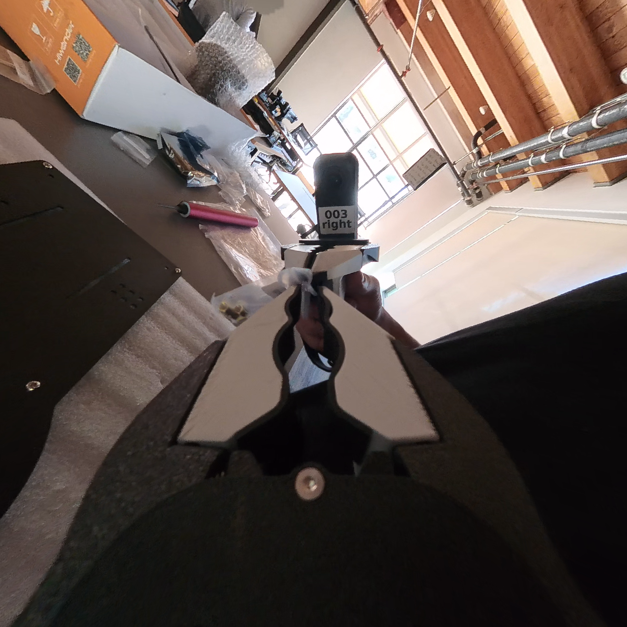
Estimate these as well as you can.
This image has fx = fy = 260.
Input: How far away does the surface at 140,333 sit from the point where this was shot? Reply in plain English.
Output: The surface at 140,333 lies at roughly 206 mm from the camera.
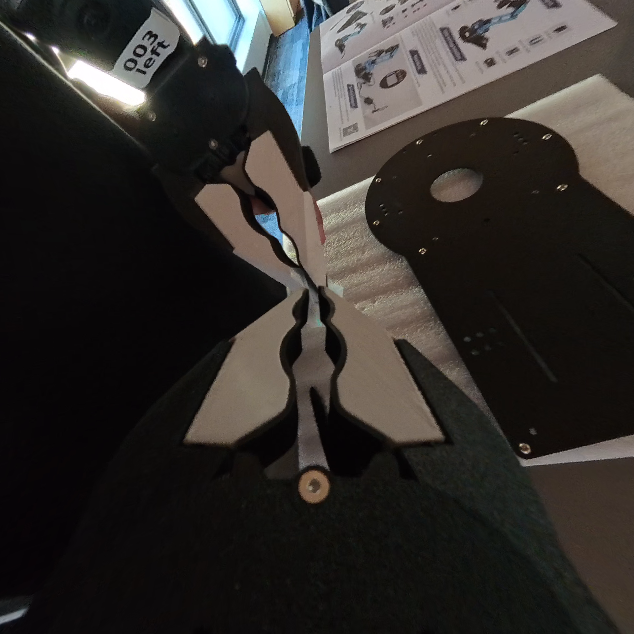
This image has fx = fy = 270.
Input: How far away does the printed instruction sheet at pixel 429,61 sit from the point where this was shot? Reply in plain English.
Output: The printed instruction sheet at pixel 429,61 lies at roughly 339 mm from the camera.
